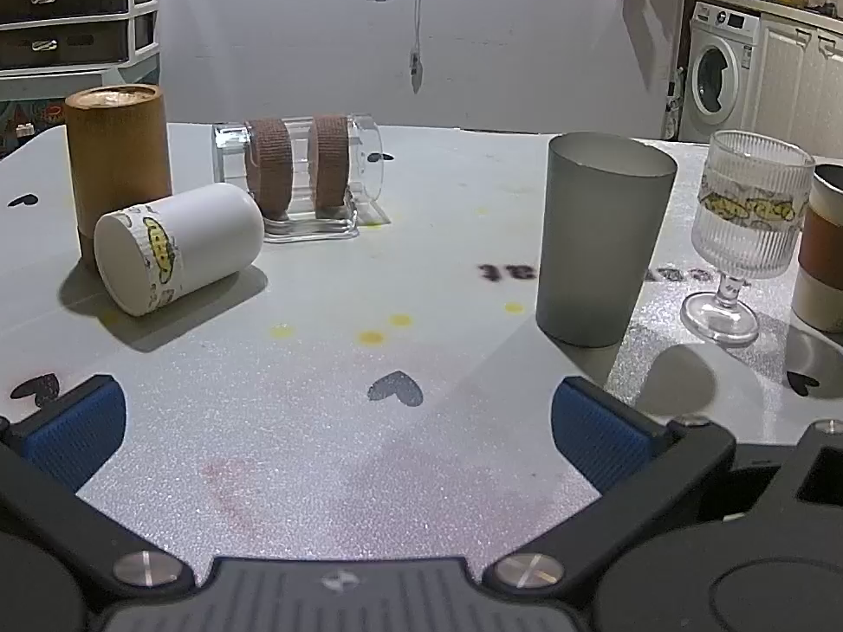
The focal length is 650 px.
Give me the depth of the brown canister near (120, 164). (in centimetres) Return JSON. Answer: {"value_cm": 40.0}
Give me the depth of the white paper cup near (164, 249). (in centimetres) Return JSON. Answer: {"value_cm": 36.2}
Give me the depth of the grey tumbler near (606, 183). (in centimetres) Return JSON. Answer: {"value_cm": 31.0}
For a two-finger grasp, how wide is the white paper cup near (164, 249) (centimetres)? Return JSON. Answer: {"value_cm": 5.9}
